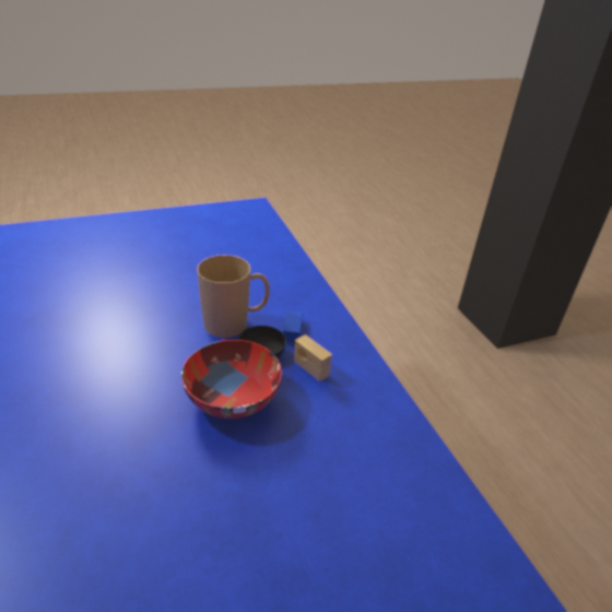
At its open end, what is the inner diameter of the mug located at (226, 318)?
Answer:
94 mm
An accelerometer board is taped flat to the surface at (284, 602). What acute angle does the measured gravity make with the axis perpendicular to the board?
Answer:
0 deg
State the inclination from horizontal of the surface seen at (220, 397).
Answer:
0 deg
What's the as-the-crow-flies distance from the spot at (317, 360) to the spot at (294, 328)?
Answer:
123 mm
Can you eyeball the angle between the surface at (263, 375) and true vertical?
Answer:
44 deg
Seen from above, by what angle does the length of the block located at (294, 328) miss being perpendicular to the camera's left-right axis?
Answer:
1 deg
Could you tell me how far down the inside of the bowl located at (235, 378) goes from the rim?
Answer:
51 mm
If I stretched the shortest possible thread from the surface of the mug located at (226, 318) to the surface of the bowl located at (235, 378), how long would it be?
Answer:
73 mm
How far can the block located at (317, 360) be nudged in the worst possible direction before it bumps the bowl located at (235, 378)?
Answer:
61 mm
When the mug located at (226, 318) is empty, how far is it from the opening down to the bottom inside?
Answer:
128 mm
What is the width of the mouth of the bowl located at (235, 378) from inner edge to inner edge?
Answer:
159 mm
